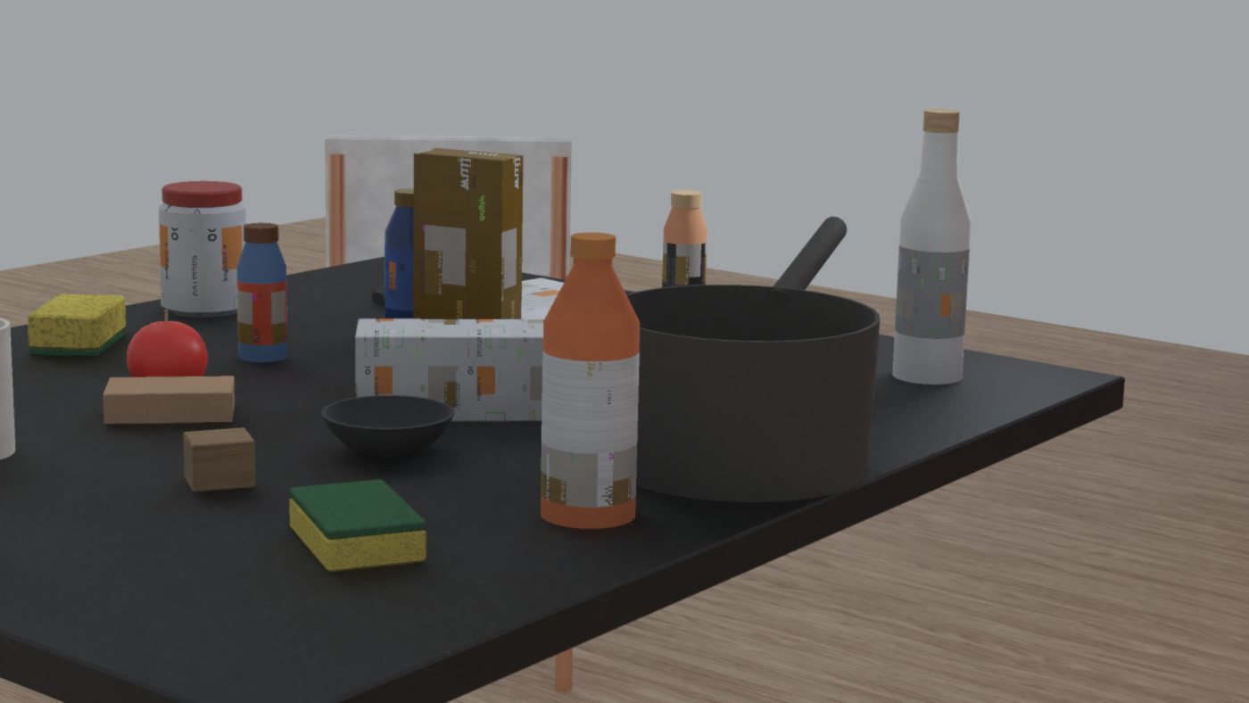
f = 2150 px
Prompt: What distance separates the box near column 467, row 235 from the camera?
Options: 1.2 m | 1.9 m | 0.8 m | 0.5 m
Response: 1.9 m

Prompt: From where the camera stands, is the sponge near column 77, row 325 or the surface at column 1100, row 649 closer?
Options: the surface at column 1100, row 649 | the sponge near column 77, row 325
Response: the sponge near column 77, row 325

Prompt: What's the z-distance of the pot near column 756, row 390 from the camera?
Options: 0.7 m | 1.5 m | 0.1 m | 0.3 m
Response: 1.5 m

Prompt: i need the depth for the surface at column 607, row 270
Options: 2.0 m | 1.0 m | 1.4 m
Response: 1.4 m

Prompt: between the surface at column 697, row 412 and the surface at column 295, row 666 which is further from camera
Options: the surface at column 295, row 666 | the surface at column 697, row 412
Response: the surface at column 697, row 412

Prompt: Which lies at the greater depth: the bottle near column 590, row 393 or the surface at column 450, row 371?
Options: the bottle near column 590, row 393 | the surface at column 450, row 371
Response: the surface at column 450, row 371

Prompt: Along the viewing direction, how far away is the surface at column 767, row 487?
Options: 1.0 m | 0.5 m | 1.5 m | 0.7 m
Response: 1.5 m

